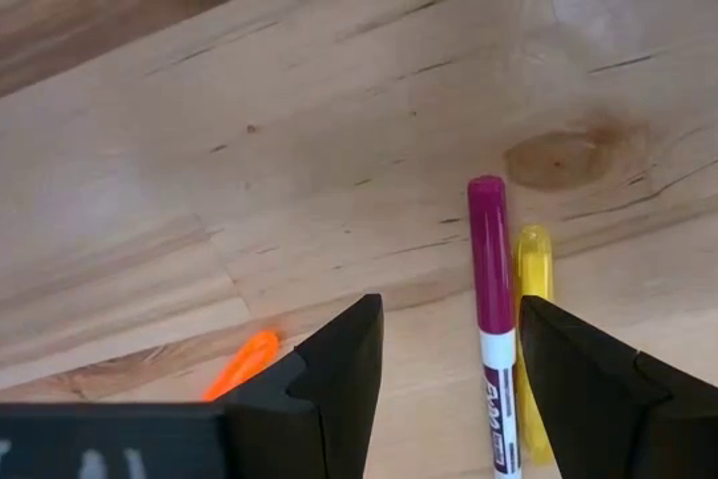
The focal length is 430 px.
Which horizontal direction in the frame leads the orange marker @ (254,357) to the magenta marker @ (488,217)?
Right.
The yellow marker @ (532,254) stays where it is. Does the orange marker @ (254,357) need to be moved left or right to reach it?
Right.
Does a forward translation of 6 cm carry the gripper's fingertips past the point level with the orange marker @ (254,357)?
Yes.
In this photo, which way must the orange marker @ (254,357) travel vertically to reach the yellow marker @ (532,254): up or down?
Up.
